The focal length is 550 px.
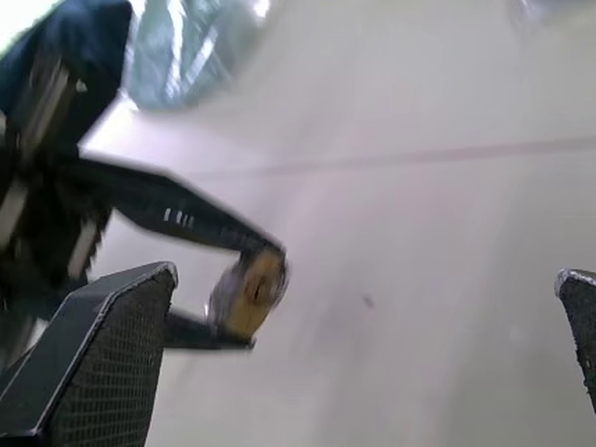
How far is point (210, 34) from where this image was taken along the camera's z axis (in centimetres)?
48.5

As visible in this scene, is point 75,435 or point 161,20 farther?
point 161,20

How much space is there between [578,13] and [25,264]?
0.959 feet

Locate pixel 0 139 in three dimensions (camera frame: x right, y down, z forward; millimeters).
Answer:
(-83, -24, 152)

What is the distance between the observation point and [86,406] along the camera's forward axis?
2.47 inches

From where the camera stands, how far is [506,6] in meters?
0.33

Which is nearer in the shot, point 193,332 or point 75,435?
point 75,435

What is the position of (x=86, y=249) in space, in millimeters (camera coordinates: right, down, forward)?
(-65, 8, 167)

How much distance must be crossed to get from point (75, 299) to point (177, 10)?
0.46 metres

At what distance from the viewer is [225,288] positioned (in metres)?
0.17

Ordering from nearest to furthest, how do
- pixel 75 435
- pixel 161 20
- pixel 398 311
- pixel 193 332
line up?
pixel 75 435, pixel 193 332, pixel 398 311, pixel 161 20

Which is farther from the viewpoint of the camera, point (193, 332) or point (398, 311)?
point (398, 311)

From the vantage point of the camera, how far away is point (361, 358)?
0.21m

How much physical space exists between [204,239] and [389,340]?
3.47 inches

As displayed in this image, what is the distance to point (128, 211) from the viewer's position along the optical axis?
0.17 metres

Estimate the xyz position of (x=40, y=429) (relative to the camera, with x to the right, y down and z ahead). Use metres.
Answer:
(-0.027, 0.022, 0.055)

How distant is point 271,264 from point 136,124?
43.4 cm

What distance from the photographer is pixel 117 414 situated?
6.9 centimetres

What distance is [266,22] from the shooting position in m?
0.51

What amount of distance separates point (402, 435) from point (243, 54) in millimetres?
398

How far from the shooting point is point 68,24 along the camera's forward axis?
0.82 m

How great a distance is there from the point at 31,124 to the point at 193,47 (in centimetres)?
34.1

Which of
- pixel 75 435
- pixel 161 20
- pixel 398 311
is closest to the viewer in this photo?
pixel 75 435
